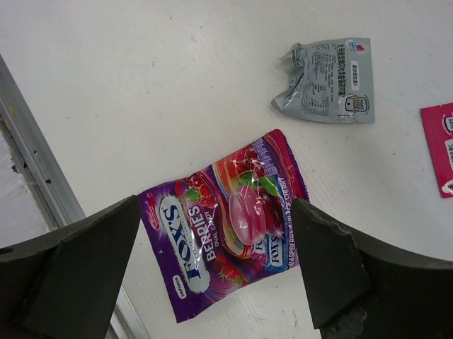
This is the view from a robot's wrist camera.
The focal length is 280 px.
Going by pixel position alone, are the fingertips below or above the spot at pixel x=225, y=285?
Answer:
above
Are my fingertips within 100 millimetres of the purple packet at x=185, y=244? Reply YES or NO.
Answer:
NO
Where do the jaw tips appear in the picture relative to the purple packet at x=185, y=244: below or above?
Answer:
above
